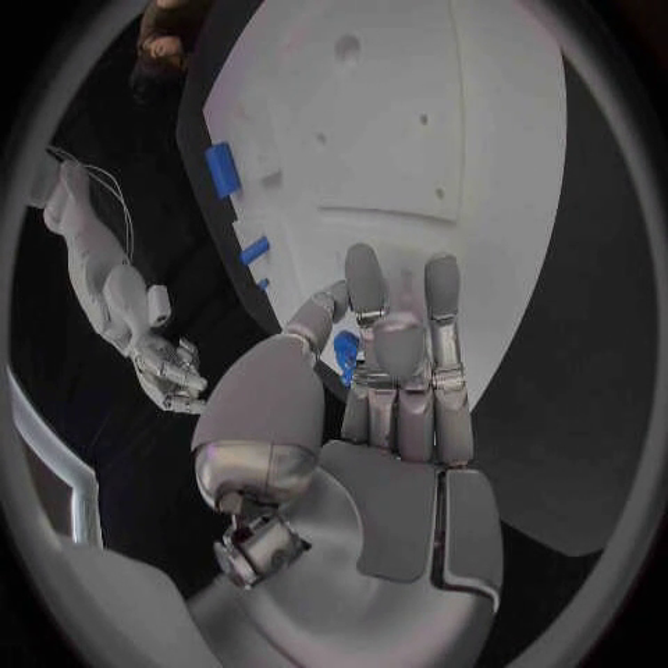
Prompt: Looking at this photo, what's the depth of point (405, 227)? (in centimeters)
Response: 10.7 cm

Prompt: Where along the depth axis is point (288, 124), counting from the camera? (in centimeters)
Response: 11.2 cm

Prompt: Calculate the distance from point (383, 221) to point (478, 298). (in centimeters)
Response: 7.3 cm

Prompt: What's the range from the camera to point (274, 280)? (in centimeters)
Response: 26.3 cm

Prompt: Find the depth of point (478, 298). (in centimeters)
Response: 10.1 cm

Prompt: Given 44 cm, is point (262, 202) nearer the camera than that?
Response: yep

